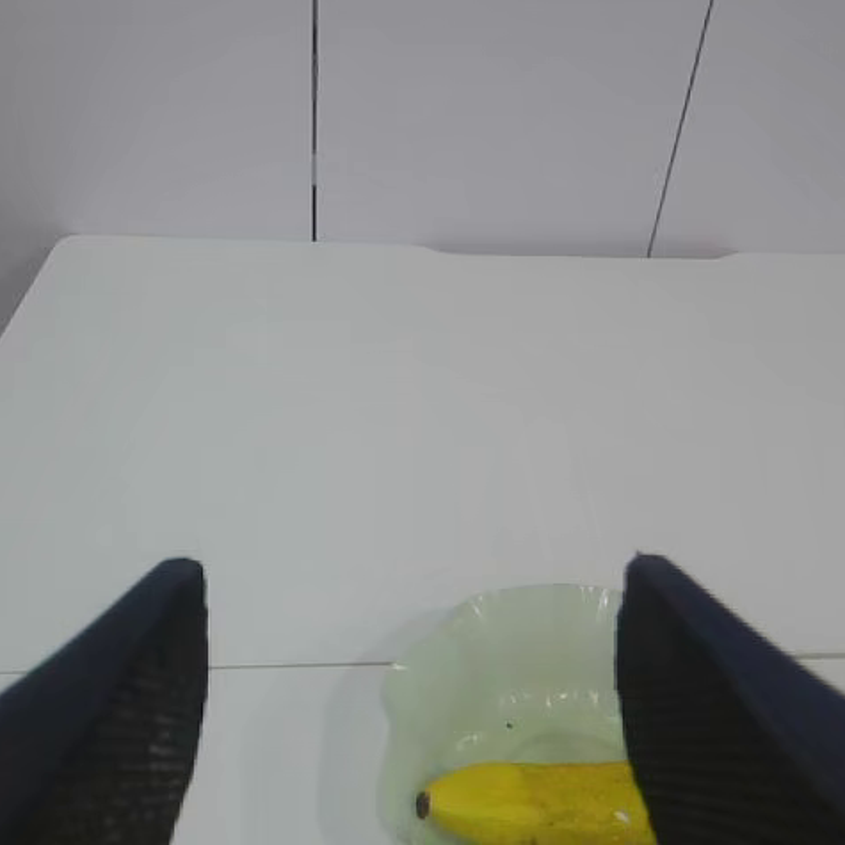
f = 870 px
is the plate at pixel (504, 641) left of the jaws No
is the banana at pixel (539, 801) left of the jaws No
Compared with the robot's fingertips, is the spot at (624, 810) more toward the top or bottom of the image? The spot at (624, 810) is closer to the bottom edge than the robot's fingertips.
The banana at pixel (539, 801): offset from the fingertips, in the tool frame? The gripper should go 6.3 centimeters to the right, 25.6 centimeters down and 21.5 centimeters forward.
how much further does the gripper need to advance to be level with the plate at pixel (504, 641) 30.6 centimeters more.
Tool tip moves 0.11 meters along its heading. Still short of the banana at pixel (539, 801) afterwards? Yes
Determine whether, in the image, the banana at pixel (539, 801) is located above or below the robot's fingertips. The banana at pixel (539, 801) appears below the robot's fingertips in the image.
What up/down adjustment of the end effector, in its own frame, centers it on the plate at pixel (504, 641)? In the end effector's frame, the vertical correction needed to align with the plate at pixel (504, 641) is 23.5 centimeters down.
